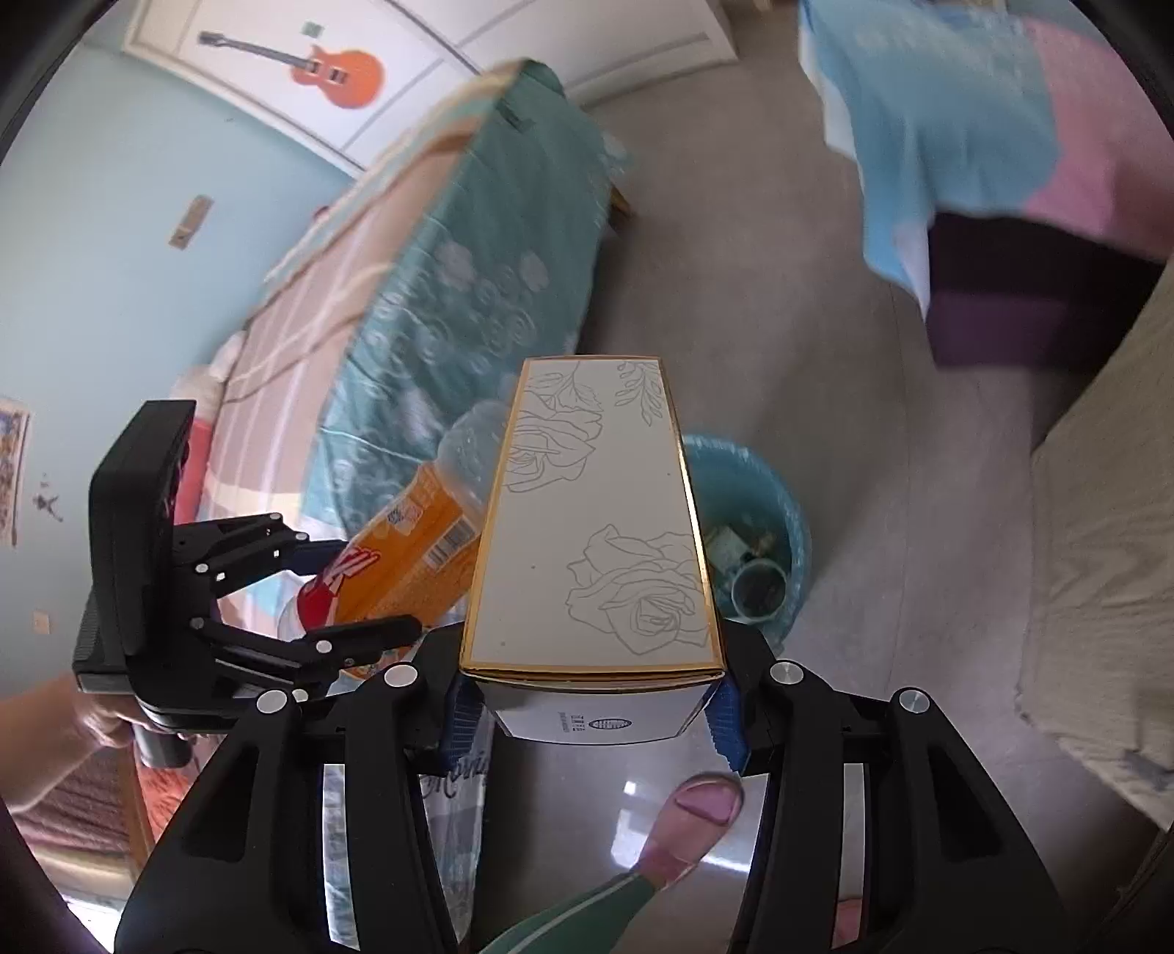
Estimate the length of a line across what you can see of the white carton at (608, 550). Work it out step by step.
Real size ≈ 5.0 cm
Endpoints: (478, 550), (703, 550)
Apparent size = 703 - 478 = 225 px
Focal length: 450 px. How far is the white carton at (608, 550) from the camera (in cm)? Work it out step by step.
Distance = focal length · real size / apparent size = 450 · 5.0 / 225 = 10.0 cm
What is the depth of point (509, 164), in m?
0.583
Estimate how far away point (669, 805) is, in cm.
53.6
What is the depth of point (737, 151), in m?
0.794
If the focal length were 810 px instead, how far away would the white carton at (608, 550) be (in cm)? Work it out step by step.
Distance = focal length · real size / apparent size = 810 · 5.0 / 225 = 18.0 cm
